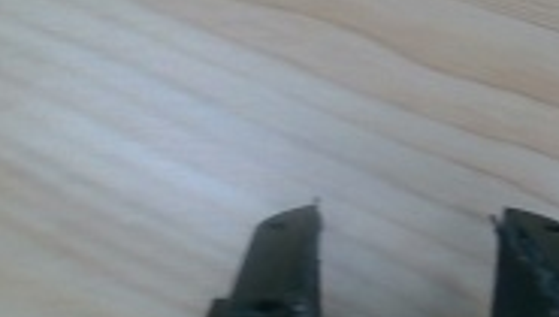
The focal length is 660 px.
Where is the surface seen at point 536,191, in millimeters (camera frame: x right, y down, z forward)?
(49, 6, 121)

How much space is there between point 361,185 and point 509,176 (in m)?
0.029

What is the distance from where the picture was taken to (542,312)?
7.4cm

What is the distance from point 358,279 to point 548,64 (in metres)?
0.062

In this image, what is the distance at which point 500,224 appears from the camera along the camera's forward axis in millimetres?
97

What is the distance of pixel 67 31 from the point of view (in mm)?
150

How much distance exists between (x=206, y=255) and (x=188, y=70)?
42 millimetres

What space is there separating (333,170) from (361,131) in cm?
1.0

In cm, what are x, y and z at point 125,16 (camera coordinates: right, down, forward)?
(-3.3, -3.0, 15.1)

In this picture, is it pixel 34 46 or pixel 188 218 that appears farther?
pixel 34 46

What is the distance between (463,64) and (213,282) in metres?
0.068

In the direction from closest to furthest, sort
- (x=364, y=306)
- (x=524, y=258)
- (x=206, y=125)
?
(x=524, y=258) < (x=364, y=306) < (x=206, y=125)

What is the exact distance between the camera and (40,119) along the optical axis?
13.9 cm

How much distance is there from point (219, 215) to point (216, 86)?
0.097 feet

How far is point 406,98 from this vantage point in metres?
0.134

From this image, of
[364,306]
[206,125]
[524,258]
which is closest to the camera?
[524,258]

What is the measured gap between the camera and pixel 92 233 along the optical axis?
0.408 ft

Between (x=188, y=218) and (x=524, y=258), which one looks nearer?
(x=524, y=258)

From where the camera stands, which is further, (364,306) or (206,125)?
(206,125)

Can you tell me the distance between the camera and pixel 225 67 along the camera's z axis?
141mm

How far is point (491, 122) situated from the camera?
0.424 feet

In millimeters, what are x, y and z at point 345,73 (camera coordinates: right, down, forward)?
(14, -17, 138)

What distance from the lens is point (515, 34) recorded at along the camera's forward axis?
0.140 meters
